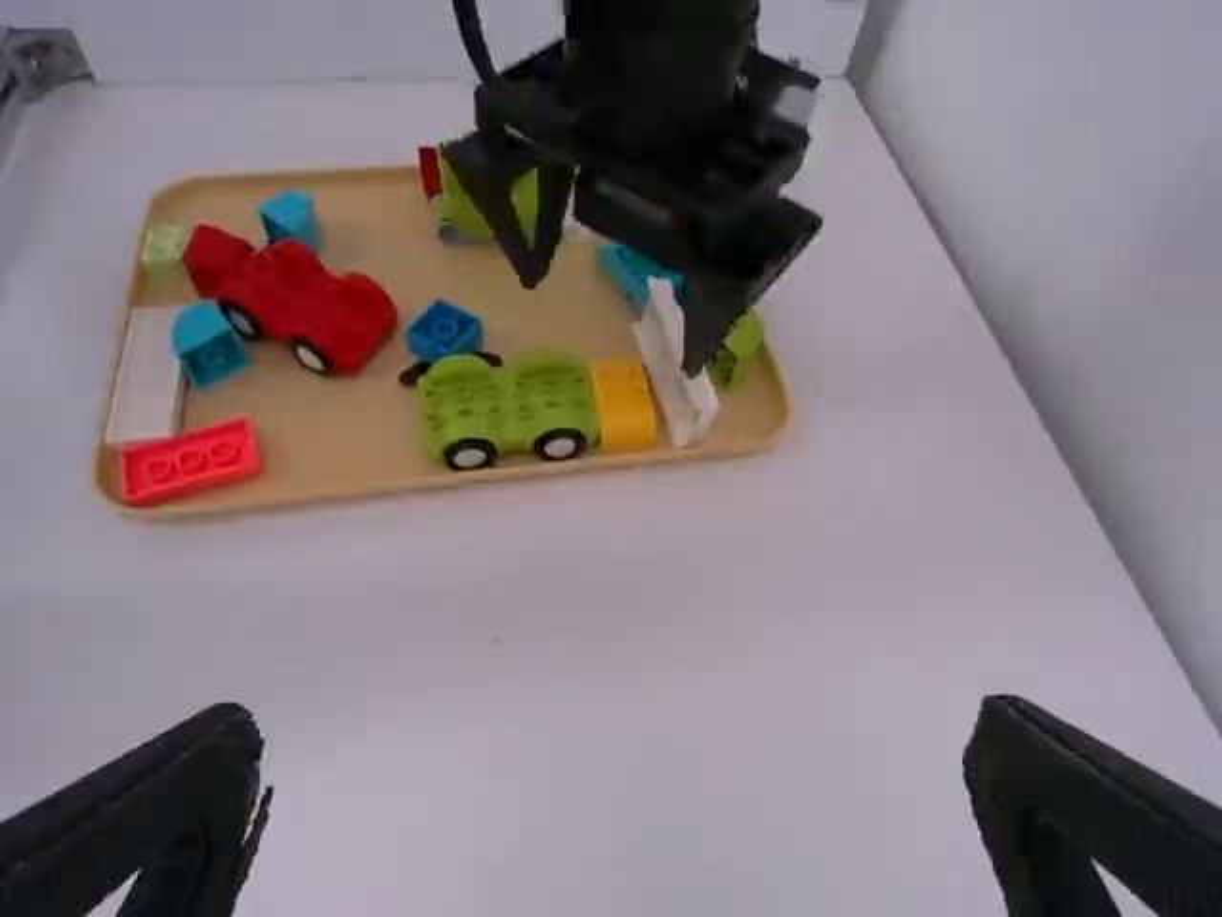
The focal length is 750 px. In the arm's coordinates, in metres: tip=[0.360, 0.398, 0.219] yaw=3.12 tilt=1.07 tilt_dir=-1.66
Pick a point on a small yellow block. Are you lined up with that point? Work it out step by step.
Small yellow block: at (621, 383)
Where the gripper would land if it went straight down: (557, 914)
Gap right in the picture: about 0.026 m
Gap up in the picture: about 0.262 m
Picture right, in the arm's axes = (cos(yaw), sin(yaw)) = (cos(3.12), sin(3.12)) = (-1.000, 0.022)
Picture up, in the arm's axes = (-sin(yaw), cos(yaw)) = (-0.022, -1.000)
Move = gap right * picture right + gap up * picture up = 0.026 * (-1.000, 0.022) + 0.262 * (-0.022, -1.000) = (-0.032, -0.261) m
Target = tip + move = (0.360, 0.398) + (-0.032, -0.261) = (0.328, 0.137) m
Distance to move = sqrt((-0.032)^2 + (-0.261)^2) = 0.263 m
Lined up (within 0.02 m)? 0.263 >= 0.02, so no
